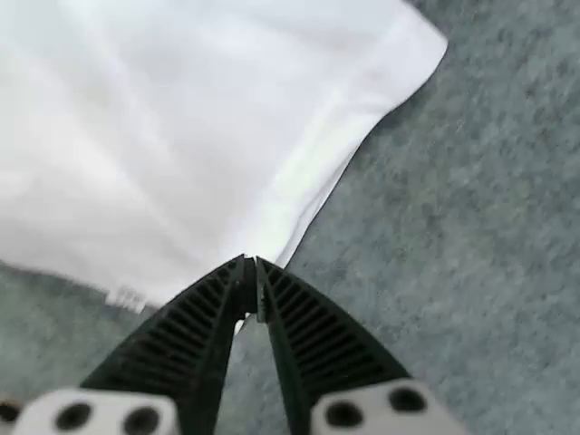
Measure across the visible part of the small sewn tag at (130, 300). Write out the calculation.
True size ≈ 1.8 cm
Edges: (108, 293), (145, 305)
Size in pixels = √((145 - 108)² + (305 - 293)²) = 39 px
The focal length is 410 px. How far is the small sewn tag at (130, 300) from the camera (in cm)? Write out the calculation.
Depth = focal length × true size / size in pixels = 410 × 1.8 / 39 = 18.9 cm
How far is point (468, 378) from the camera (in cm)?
21.0
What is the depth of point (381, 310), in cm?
19.2
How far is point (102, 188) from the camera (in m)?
0.168
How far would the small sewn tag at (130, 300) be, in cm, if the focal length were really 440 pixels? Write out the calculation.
Depth = focal length × true size / size in pixels = 440 × 1.8 / 39 = 20.3 cm
